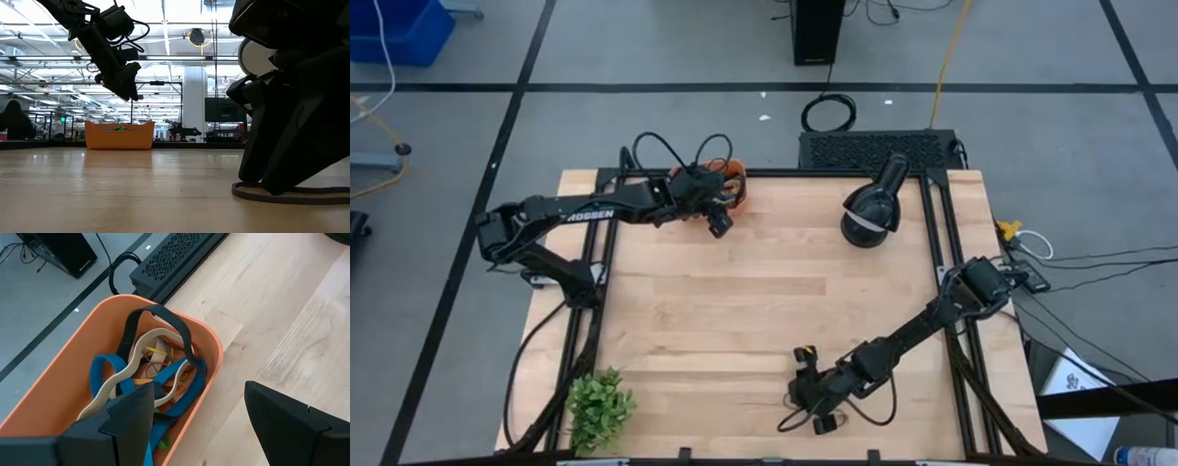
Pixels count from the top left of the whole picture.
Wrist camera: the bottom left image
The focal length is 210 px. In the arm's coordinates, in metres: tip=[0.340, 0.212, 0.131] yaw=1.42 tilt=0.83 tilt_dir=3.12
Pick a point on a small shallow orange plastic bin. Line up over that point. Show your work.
Small shallow orange plastic bin: at (60, 373)
Where the gripper would land: (207, 424)
Gap right in the image ~ -0.146 m
Gap up in the image ~ 0.046 m
Image right, in the arm's axes = (cos(yaw), sin(yaw)) = (cos(1.42), sin(1.42)) = (0.150, 0.989)
Image up, in the arm's axes = (-sin(yaw), cos(yaw)) = (-0.989, 0.150)
Move = gap right * image right + gap up * image up = -0.146 * (0.150, 0.989) + 0.046 * (-0.989, 0.150) = (-0.067, -0.137) m
Goal = tip + move = (0.340, 0.212) + (-0.067, -0.137) = (0.273, 0.075) m
Length of the move = sqrt((-0.067)**2 + (-0.137)**2) = 0.153 m
Lined up before the move (within 0.02 m)? 0.153 >= 0.02, so no
